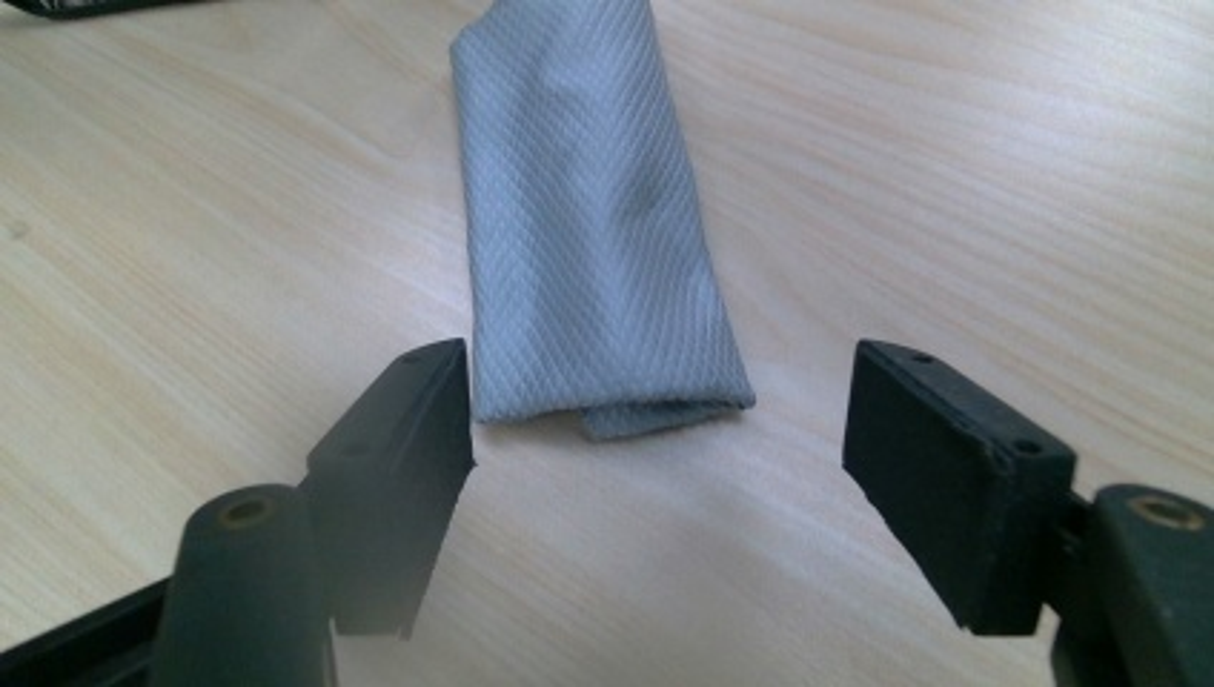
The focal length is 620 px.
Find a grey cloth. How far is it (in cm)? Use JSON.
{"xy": [599, 336], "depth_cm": 14.3}
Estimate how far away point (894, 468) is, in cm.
8.7
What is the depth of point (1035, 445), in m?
0.068
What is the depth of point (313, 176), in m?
0.187
